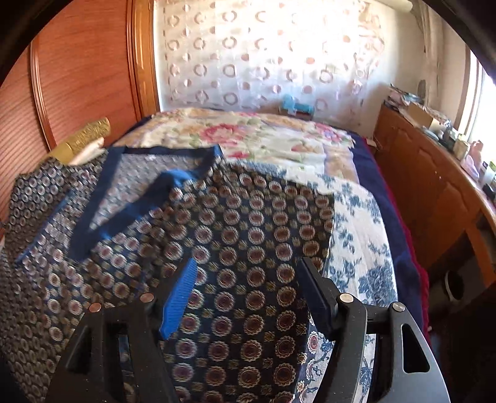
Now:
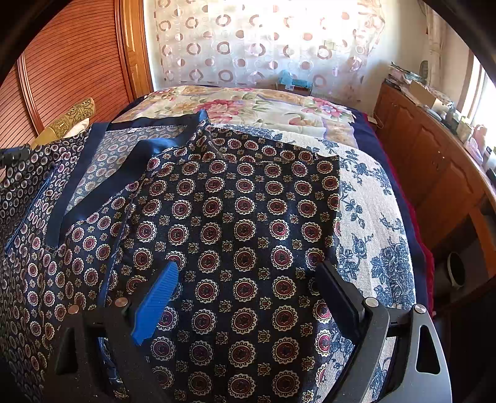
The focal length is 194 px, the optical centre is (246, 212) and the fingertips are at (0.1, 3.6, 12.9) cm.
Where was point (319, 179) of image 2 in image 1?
[317, 210]
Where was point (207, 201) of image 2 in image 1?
[225, 230]
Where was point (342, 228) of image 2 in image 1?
[334, 254]
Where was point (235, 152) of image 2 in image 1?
[246, 187]
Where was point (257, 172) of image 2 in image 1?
[266, 205]
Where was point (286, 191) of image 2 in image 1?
[290, 221]
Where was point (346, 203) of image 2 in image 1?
[339, 232]
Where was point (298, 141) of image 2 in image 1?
[300, 176]
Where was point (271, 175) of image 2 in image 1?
[277, 208]
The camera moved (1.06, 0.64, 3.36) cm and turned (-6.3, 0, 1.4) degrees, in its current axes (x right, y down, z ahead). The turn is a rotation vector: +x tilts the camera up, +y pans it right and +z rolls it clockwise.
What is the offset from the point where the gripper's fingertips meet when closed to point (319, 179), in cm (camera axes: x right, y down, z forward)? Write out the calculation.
In image 1: (317, 210)
Lens distortion: too large to triangulate
Estimated depth ≈ 14.2 cm
Right of the camera ≈ 5.7 cm
Down from the camera ≈ -2.6 cm
Offset = (right, down, depth) − fingertips = (5.7, -2.6, 14.2) − (0.1, 3.6, 12.9) = (5.6, -6.2, 1.3) cm
Between the fingers? no
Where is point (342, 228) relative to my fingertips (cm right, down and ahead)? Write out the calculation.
In image 1: (334, 254)
Lens distortion: small
Corrected for the turn = (334, 254) rotated by (6.3, 0, -1.4) degrees = (333, 230)
Disparity in x = 333 − 342 = -9 px, too small to triangulate
Estimated depth ≈ 13.6 cm
Right of the camera ≈ 7.4 cm
Down from the camera ≈ 1.3 cm
Offset = (right, down, depth) − fingertips = (7.4, 1.3, 13.6) − (0.1, 3.6, 12.9) = (7.3, -2.3, 0.7) cm
Between the fingers? no
